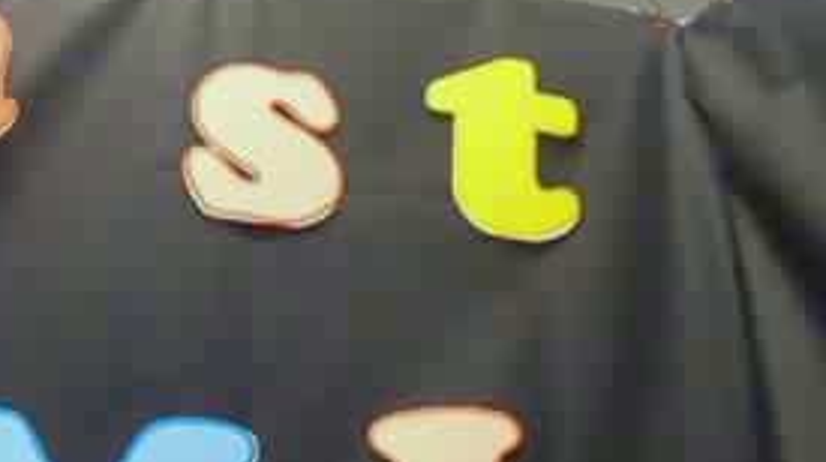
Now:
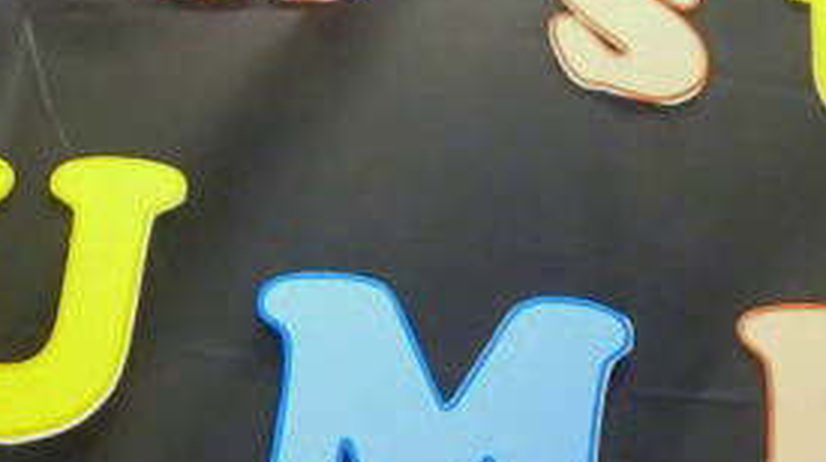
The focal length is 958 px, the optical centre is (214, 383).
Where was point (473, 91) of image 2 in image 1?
[109, 227]
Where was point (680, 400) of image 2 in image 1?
out of view
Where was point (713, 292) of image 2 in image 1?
[343, 402]
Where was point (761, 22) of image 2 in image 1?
[400, 136]
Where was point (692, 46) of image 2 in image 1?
[326, 167]
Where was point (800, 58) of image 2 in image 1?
[438, 168]
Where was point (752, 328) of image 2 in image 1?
[382, 434]
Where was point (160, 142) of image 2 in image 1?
out of view
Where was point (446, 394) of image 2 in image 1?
out of view
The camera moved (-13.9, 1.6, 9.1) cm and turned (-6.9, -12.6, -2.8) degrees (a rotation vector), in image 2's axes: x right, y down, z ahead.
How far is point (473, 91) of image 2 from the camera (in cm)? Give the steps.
Match in image 1: (109, 227)
Lens distortion: too large to triangulate
Depth by eye: about 86.9 cm
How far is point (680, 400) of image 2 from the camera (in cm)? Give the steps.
Match in image 1: out of view, so can't triangulate
Depth by eye: about 80.4 cm
